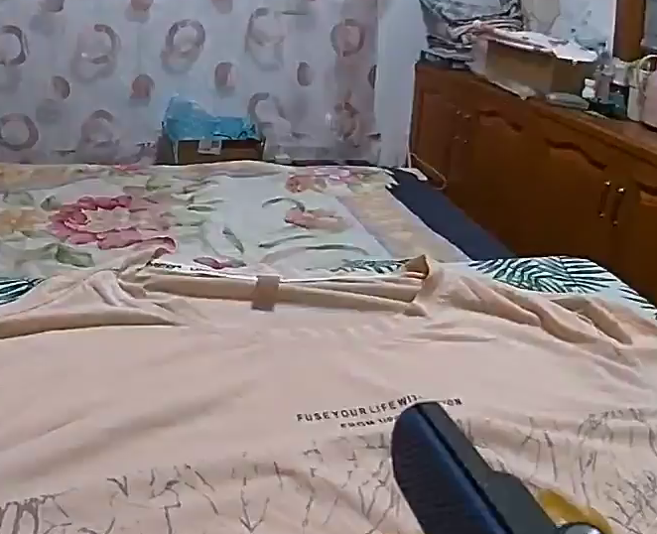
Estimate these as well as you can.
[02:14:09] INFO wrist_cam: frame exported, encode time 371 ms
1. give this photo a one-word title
laundry
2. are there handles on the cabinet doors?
yes, there are
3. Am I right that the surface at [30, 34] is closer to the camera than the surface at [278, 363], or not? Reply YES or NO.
NO.
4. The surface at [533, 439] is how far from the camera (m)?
0.30
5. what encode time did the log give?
the log gave an encode time of 371 ms.
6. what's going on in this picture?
a peach-coloured shirt is spread out on a bed with floral bedding, with a dark gripper-like tool reaching in from the bottom and wooden cabinets off to the right.
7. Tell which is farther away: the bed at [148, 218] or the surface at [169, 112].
surface at [169, 112]
